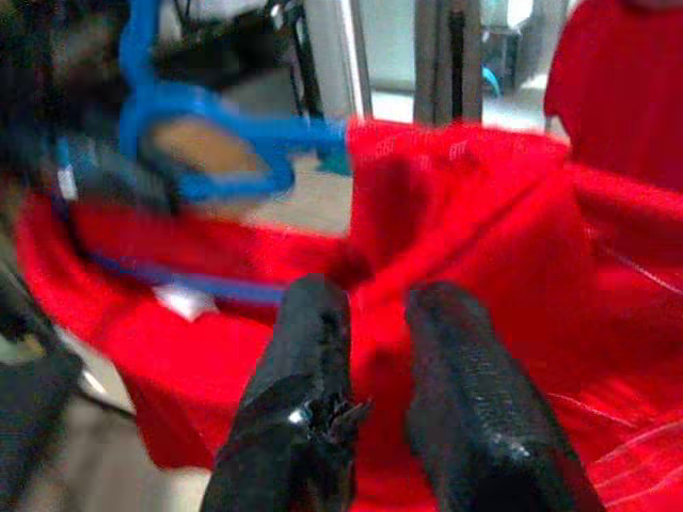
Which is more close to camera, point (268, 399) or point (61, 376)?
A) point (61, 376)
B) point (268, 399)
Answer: B
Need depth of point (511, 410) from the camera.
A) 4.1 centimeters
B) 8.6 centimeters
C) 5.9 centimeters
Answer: C
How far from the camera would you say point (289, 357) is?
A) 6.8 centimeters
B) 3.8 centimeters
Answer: A
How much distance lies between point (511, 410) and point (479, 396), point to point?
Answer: 0.4 centimeters.
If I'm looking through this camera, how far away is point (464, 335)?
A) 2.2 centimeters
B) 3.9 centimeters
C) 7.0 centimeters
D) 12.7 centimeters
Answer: C
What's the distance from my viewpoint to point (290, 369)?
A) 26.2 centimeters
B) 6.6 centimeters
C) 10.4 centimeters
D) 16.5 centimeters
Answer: B
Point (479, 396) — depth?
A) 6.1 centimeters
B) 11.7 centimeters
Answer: A
